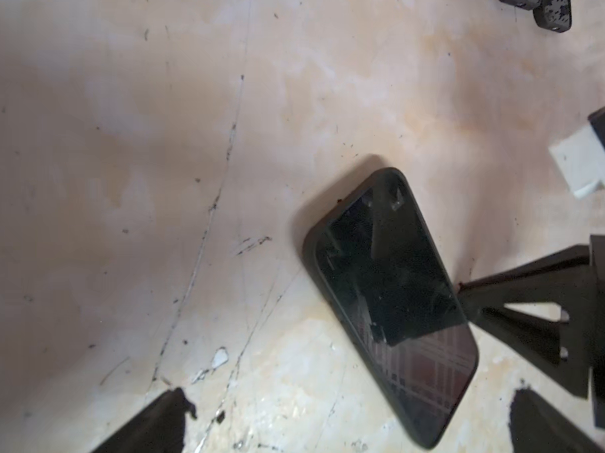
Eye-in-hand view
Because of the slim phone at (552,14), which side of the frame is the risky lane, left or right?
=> Right.
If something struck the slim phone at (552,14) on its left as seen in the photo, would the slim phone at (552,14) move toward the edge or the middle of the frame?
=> The edge.
